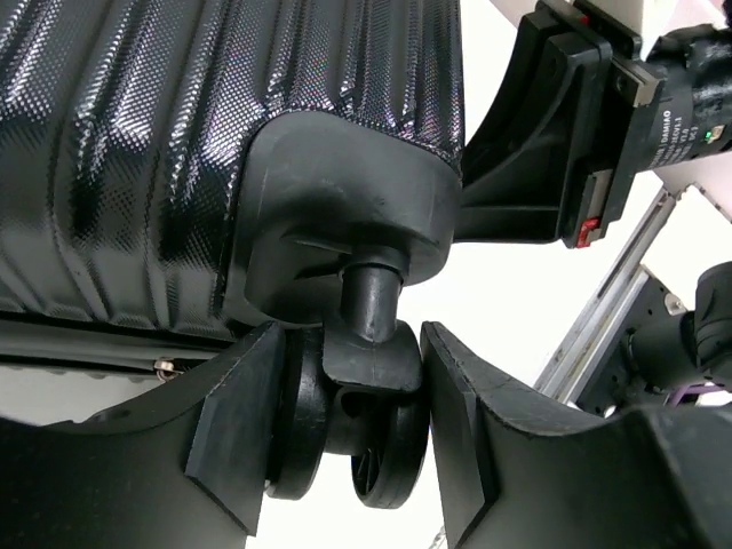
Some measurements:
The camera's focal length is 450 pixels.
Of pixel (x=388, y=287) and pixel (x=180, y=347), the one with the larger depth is pixel (x=180, y=347).
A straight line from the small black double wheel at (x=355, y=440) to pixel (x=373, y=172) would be 8.3 centimeters long.
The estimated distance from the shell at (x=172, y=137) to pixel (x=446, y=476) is 12.4 centimeters.
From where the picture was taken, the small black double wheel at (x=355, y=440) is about 12.5 centimeters away.
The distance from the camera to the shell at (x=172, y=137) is 13.8 centimeters.
